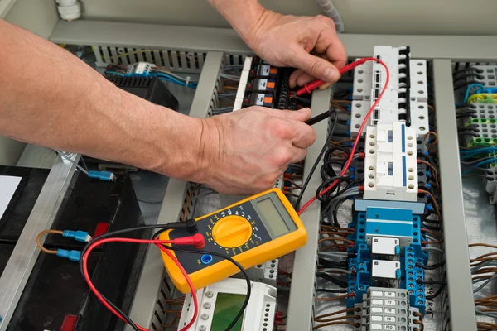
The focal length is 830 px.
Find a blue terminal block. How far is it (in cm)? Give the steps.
Position in the image: (388, 228)
Opposite edges: (349, 223), (420, 232)
Span in pixels = sqrt((420 - 349)^2 + (232 - 223)^2) = 72 px
Actual span ≈ 7.5 cm
Distance from the camera = focal length * actual span / span in pixels = 830 * 7.5 / 72 = 86.5 cm
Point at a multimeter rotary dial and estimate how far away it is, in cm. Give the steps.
Position in the image: (232, 231)
Opposite edges: (212, 235), (251, 227)
Span in pixels = sqrt((251 - 212)^2 + (235 - 227)^2) = 40 px
Actual span ≈ 4.0 cm
Distance from the camera = focal length * actual span / span in pixels = 830 * 4.0 / 40 = 83.0 cm
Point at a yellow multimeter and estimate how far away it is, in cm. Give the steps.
Position in the image: (238, 238)
Opposite edges: (167, 271), (295, 213)
Span in pixels = sqrt((295 - 167)^2 + (271 - 213)^2) = 141 px
Actual span ≈ 14.0 cm
Distance from the camera = focal length * actual span / span in pixels = 830 * 14.0 / 141 = 82.4 cm
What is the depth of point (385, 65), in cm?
97.6
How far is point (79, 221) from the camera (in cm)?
84.8
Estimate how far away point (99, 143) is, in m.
0.785
